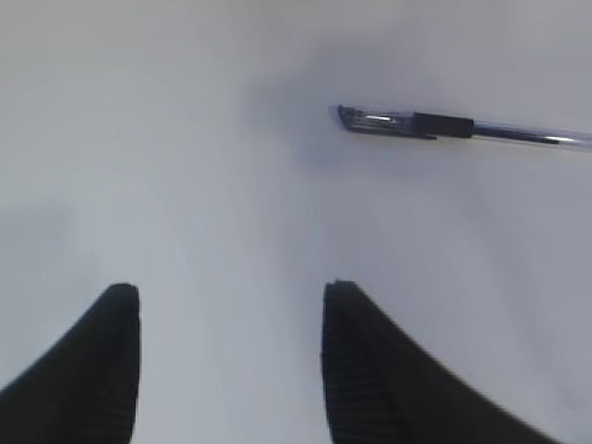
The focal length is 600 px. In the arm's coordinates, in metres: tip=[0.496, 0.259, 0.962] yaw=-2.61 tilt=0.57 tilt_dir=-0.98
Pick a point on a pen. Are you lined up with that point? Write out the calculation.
Pen: pixel (415, 125)
Going straight down, the gripper lands at: (241, 304)
Error right in the image ≈ 0.089 m
Error up in the image ≈ 0.090 m
Image right, in the arm's axes = (cos(yaw), sin(yaw)) = (cos(-2.61), sin(-2.61)) = (-0.862, -0.507)
Image up, in the arm's axes = (-sin(yaw), cos(yaw)) = (0.507, -0.862)
Move = error right · image right + error up · image up = 0.089 · (-0.862, -0.507) + 0.090 · (0.507, -0.862) = (-0.031, -0.123) m
Target = tip + move = (0.496, 0.259) + (-0.031, -0.123) = (0.465, 0.136) m
Distance to move = √((-0.031)² + (-0.123)²) = 0.127 m
Lined up (within 0.02 m)? 0.127 ≥ 0.02, so no
